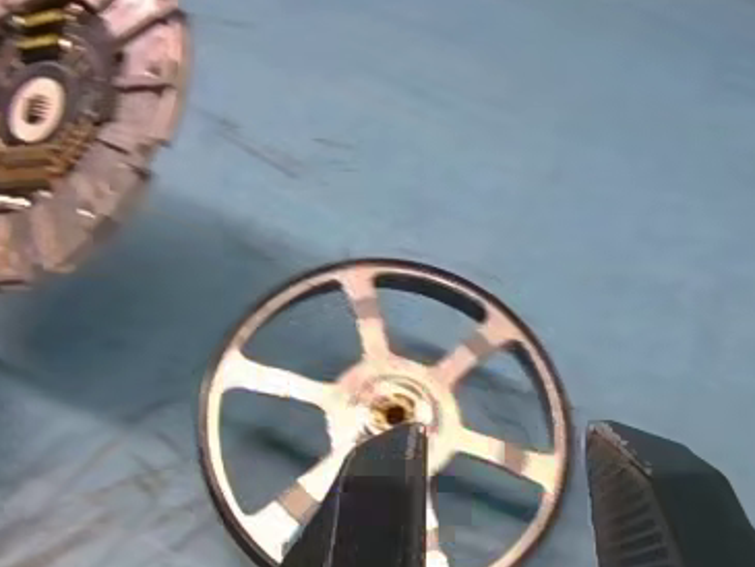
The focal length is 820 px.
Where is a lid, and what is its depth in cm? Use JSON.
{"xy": [42, 81], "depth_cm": 19.6}
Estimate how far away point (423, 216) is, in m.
0.285
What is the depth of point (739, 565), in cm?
7.0
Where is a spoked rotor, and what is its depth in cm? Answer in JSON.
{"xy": [387, 390], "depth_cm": 19.4}
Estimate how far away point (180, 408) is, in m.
0.211
